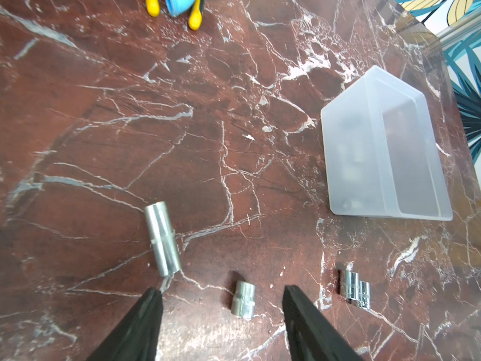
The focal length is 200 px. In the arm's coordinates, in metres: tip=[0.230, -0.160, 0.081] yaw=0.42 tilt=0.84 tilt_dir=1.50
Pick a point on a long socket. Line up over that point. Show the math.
Long socket: at (161, 239)
Where the gripper would land: (179, 270)
Gap right in the image ~ -0.018 m
Gap up in the image ~ 0.022 m
Image right, in the arm's axes = (cos(yaw), sin(yaw)) = (cos(0.42), sin(0.42)) = (0.913, 0.408)
Image up, in the arm's axes = (-sin(yaw), cos(yaw)) = (-0.408, 0.913)
Move = gap right * image right + gap up * image up = -0.018 * (0.913, 0.408) + 0.022 * (-0.408, 0.913) = (-0.025, 0.013) m
New position = tip + move = (0.230, -0.160) + (-0.025, 0.013) = (0.205, -0.147) m
Length of the move = sqrt((-0.025)**2 + 0.013**2) = 0.028 m
Lined up to begin with (within 0.02 m)? 0.028 >= 0.02, so no
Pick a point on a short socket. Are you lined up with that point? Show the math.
Short socket: at (243, 300)
Where the gripper would land: (179, 270)
Gap right in the image ~ 0.048 m
Gap up in the image ~ -0.023 m
Image right, in the arm's axes = (cos(yaw), sin(yaw)) = (cos(0.42), sin(0.42)) = (0.913, 0.408)
Image up, in the arm's axes = (-sin(yaw), cos(yaw)) = (-0.408, 0.913)
Move = gap right * image right + gap up * image up = 0.048 * (0.913, 0.408) + (-0.023) * (-0.408, 0.913) = (0.053, -0.001) m
New position = tip + move = (0.230, -0.160) + (0.053, -0.001) = (0.283, -0.161) m
Length of the move = sqrt(0.053**2 + (-0.001)**2) = 0.053 m
Lined up (within 0.02 m)? 0.053 >= 0.02, so no
